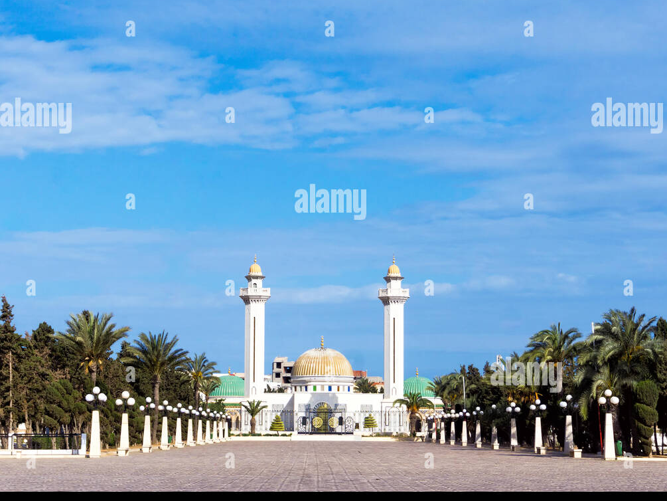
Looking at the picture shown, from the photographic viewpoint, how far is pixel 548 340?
57613 millimetres

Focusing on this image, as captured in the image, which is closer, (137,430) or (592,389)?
(592,389)

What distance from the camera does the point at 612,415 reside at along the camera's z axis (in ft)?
158

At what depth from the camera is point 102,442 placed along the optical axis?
5751 cm

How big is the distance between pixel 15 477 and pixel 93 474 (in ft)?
8.03

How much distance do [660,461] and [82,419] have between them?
109ft

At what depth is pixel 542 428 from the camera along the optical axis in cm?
6621

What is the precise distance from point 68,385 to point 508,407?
2865 centimetres

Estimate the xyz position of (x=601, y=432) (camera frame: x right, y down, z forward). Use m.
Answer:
(14.03, 9.53, 50.91)

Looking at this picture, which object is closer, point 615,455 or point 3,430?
point 615,455

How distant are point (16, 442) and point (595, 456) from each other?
34.7 meters

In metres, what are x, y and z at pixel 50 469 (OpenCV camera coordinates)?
(-10.14, 7.84, 34.86)

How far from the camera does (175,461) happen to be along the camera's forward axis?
42965 mm

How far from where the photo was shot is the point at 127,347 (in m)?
67.0

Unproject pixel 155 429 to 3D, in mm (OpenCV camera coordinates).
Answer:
(-12705, 12769, 69388)

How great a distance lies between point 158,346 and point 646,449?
31.3m

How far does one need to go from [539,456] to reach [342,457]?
34.7ft

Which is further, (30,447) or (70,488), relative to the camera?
(30,447)

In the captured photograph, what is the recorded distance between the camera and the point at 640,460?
4658 cm

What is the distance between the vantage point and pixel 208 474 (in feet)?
107
